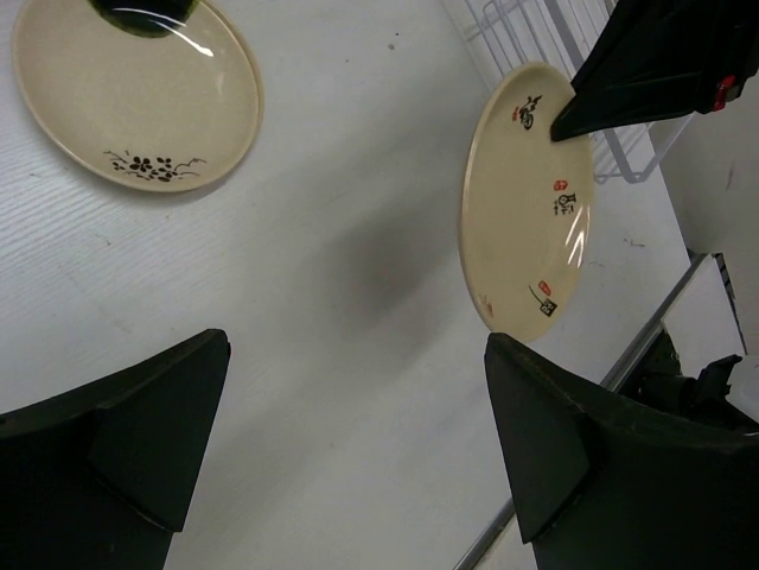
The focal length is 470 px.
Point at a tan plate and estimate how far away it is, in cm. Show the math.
Pixel: (148, 97)
Edge pixels: (23, 96), (262, 96)
Span in the image = 262 − 23 = 239 px
True span ≈ 15.4 cm
Distance from the camera = focal length × true span / span in the image = 470 × 15.4 / 239 = 30.3 cm
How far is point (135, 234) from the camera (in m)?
0.328
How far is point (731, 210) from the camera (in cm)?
72.6
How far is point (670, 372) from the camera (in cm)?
69.3
